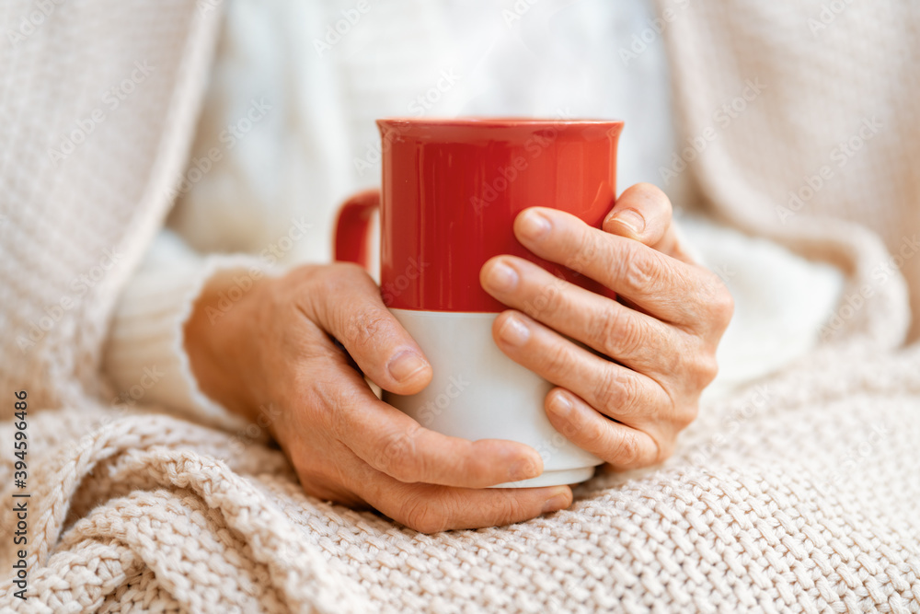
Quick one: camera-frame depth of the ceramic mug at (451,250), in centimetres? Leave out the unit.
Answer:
34.6
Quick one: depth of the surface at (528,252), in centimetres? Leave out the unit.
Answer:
34.5
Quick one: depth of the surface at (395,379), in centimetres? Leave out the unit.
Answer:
35.0
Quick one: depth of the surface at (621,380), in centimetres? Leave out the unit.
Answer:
35.9
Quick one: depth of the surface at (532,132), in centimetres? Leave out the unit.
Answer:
33.1
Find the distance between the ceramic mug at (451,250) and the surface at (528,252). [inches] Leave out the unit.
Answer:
1.0
